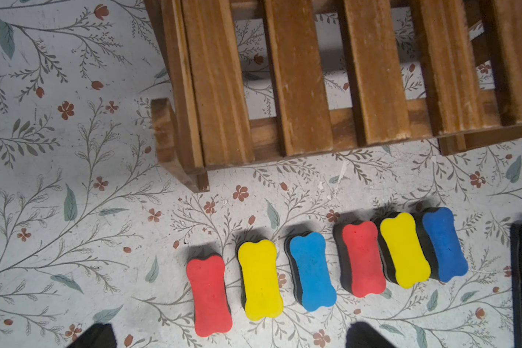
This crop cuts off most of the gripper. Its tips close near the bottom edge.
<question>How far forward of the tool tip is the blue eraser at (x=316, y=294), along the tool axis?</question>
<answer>4.5 inches</answer>
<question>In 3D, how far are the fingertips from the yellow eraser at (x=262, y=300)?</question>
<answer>6.1 inches</answer>
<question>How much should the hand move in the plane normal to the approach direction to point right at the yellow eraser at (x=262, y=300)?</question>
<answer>1.4 inches right, 4.1 inches down</answer>
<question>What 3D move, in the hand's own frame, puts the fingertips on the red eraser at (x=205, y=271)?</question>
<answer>0.8 inches left, 3.1 inches down, 4.6 inches forward</answer>
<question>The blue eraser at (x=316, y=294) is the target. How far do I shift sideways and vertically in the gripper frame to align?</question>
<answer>3.5 inches right, 4.1 inches down</answer>
